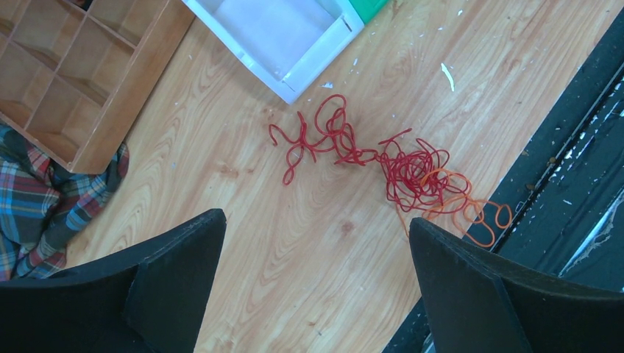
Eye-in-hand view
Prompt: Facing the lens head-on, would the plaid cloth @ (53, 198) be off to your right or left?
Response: right

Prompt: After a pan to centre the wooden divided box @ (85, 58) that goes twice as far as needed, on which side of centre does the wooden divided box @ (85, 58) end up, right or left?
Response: right

